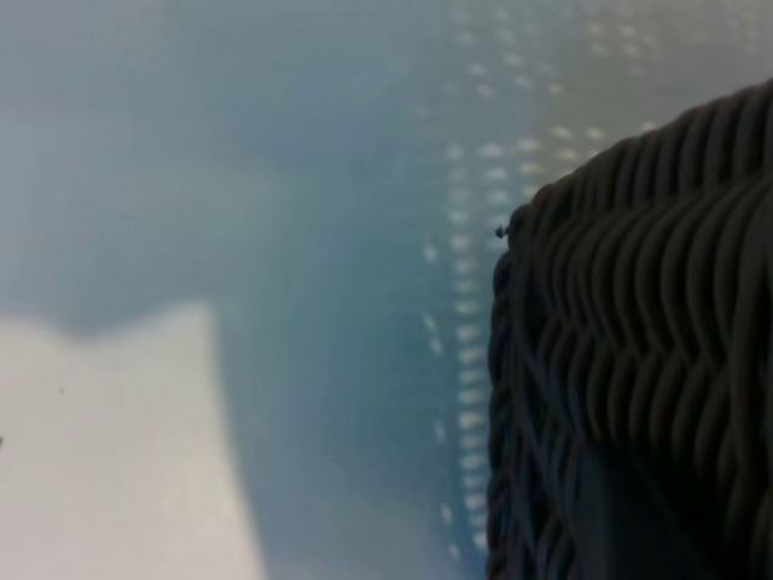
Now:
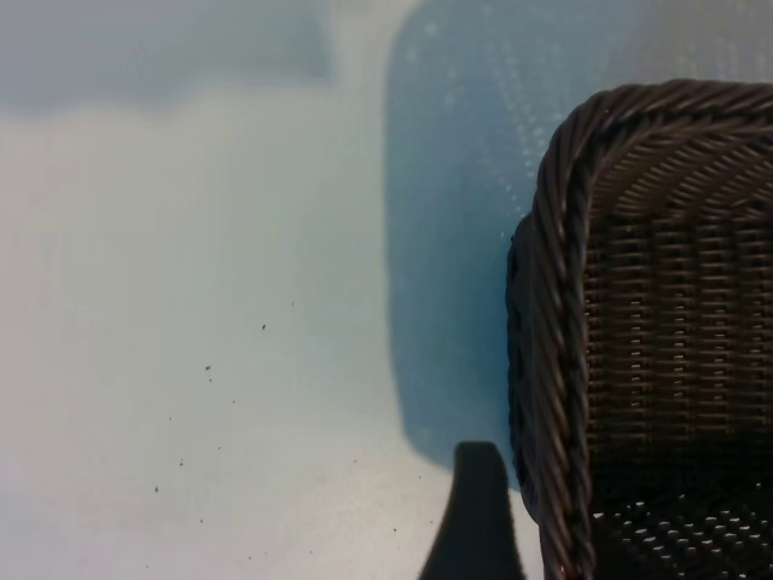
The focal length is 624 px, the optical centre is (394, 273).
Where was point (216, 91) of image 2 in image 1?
out of view
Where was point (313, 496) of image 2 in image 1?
out of view
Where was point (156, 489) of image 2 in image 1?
out of view
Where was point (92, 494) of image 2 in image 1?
out of view
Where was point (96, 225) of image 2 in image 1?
out of view
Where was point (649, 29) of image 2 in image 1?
out of view
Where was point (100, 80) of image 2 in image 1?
out of view
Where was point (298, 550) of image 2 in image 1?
out of view
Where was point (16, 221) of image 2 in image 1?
out of view
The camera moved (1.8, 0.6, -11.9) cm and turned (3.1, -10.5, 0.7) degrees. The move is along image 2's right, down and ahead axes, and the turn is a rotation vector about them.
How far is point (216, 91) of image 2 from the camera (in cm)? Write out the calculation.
Same point in image 1: out of view, so can't triangulate
Depth by eye ≈ 21.9 cm
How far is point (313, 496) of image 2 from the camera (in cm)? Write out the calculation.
Same point in image 1: out of view, so can't triangulate
Depth by eye ≈ 23.6 cm
